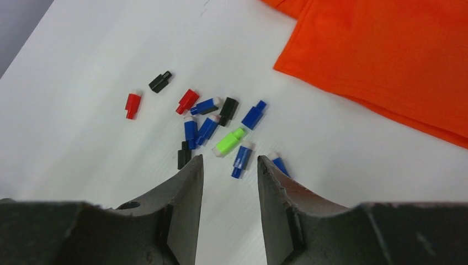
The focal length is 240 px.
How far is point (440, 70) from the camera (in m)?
0.201
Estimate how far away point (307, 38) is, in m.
0.256
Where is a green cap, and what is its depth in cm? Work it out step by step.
Location: (226, 144)
Edge pixels: (215, 155), (243, 129)
Size in the image = √((243 - 215)² + (155 - 129)²) = 38 px
Physical size ≈ 4.2 cm
Distance from the camera = focal length · physical size / size in the image = 240 · 4.2 / 38 = 26.5 cm
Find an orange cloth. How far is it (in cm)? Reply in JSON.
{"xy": [377, 51], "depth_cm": 21.8}
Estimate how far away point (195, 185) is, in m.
0.110
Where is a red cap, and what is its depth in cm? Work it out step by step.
Location: (190, 96)
Edge pixels: (178, 113), (194, 92)
Size in the image = √((194 - 178)² + (113 - 92)²) = 26 px
Physical size ≈ 3.4 cm
Distance from the camera = focal length · physical size / size in the image = 240 · 3.4 / 26 = 31.4 cm
